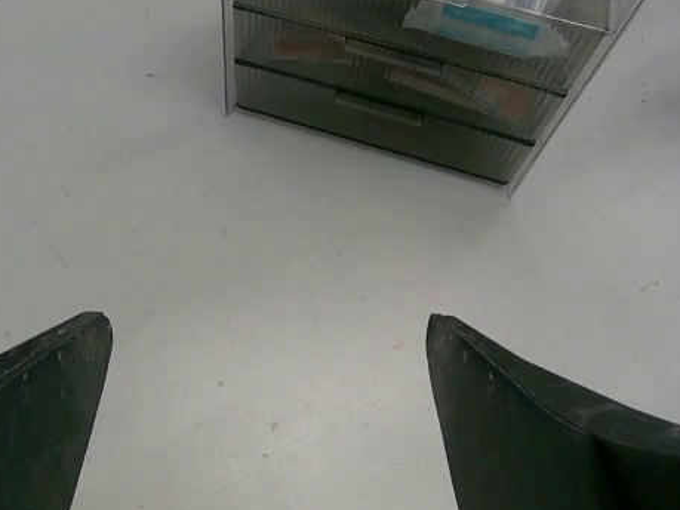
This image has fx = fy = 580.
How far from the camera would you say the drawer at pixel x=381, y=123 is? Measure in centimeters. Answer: 46.6 centimeters
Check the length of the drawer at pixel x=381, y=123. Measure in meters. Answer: 0.234 meters
